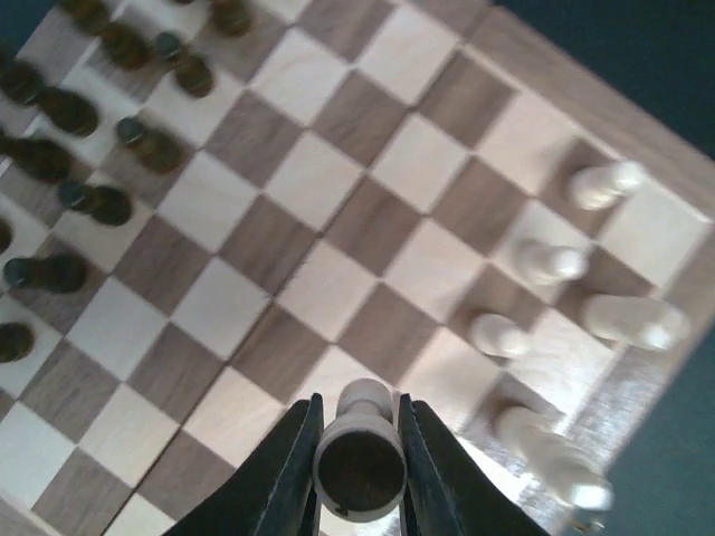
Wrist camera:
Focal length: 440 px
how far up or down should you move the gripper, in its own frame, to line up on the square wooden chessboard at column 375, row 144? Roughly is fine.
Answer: 0.04 m up
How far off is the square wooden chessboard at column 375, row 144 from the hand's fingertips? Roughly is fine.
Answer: 0.11 m
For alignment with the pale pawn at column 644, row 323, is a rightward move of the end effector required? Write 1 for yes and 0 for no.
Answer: 1
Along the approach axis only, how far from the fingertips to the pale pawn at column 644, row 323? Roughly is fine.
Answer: 0.05 m
